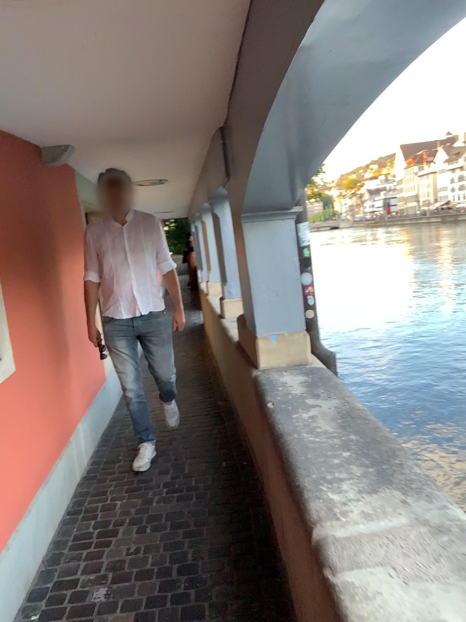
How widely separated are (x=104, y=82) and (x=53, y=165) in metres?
1.77

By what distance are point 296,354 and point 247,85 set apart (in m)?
1.64

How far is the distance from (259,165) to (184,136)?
4.22 feet

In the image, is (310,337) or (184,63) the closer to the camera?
(184,63)

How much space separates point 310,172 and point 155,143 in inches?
60.2

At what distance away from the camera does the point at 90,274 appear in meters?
3.56

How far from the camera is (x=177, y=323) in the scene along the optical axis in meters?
3.62

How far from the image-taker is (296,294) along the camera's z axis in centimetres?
294

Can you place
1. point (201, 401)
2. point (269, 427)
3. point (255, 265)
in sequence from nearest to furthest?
point (269, 427) → point (255, 265) → point (201, 401)

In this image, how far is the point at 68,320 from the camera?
3.52 metres

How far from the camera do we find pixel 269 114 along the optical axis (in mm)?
1445

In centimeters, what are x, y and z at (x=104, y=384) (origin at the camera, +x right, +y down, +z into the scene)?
(-112, 70, 453)

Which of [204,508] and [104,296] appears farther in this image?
[104,296]

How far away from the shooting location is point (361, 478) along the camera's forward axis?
5.13 feet

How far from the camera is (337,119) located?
1.49 metres

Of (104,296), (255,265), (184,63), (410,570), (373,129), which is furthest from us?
(104,296)

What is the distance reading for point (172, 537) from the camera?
2531 millimetres

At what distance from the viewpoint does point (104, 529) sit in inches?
104

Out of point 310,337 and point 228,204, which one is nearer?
point 228,204

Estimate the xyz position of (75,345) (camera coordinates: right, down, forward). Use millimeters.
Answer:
(-1091, 284, 3598)

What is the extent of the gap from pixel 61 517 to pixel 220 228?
2638mm

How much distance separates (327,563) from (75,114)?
2.02 metres

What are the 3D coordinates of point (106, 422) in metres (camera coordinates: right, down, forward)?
(-1.02, 0.97, 4.22)
